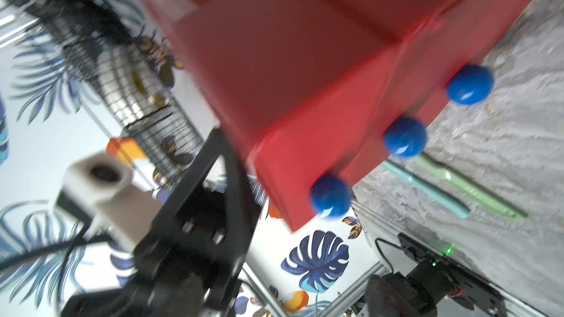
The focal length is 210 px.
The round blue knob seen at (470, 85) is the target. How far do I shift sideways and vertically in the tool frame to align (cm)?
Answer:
14.2 centimeters right, 6.9 centimeters up
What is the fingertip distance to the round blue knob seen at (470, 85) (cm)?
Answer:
19.3 centimeters
